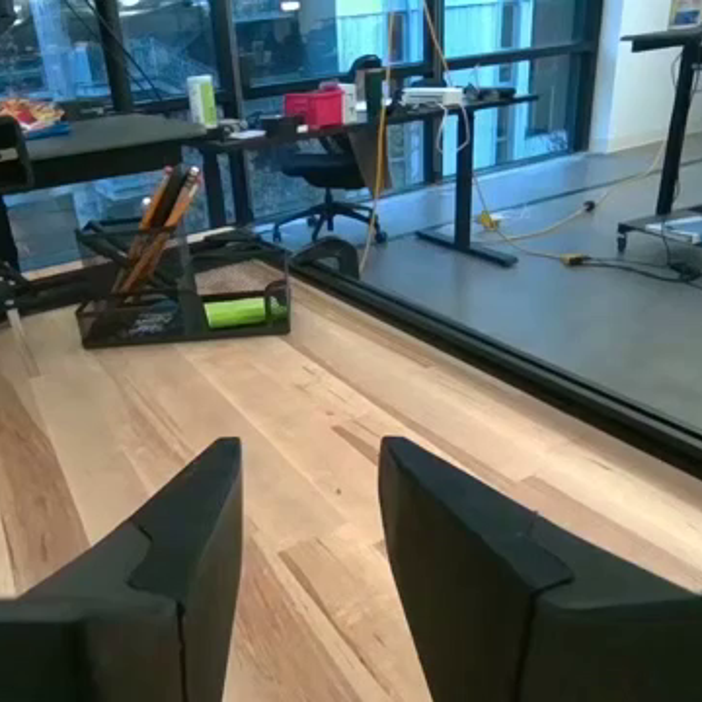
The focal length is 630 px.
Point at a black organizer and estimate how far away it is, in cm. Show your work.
Position in the image: (223, 270)
Endpoints: (90, 285), (286, 270)
Size in pixels = sqrt((286 - 90)^2 + (285 - 270)^2) = 197 px
Actual size: about 22.4 cm
Distance from the camera = focal length * actual size / size in pixels = 630 * 22.4 / 197 = 71.6 cm
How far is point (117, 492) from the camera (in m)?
0.401
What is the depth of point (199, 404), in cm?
49.1
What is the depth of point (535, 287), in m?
2.764
